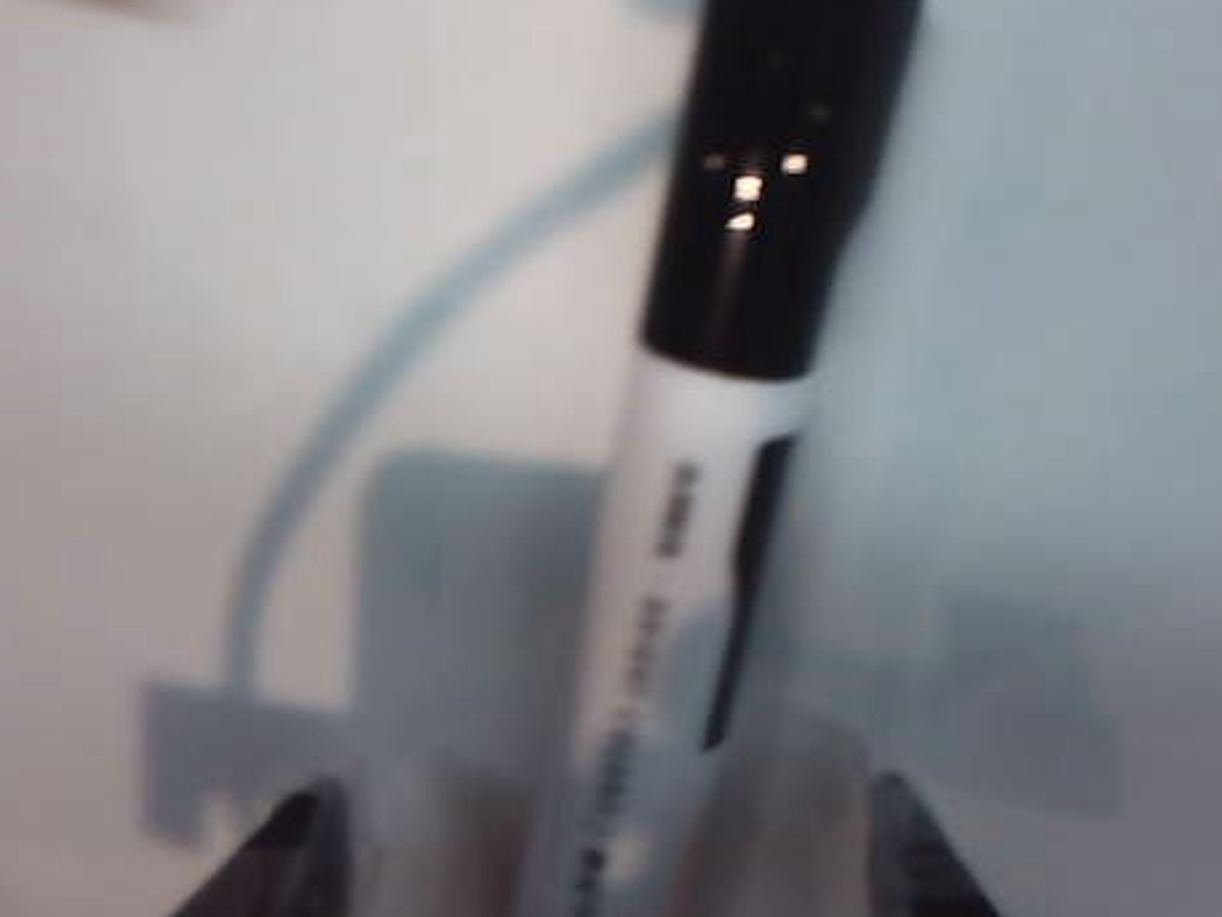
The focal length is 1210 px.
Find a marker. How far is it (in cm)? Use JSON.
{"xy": [806, 41], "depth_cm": 9.0}
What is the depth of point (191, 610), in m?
0.13
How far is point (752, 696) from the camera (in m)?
0.11
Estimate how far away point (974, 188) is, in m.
0.10
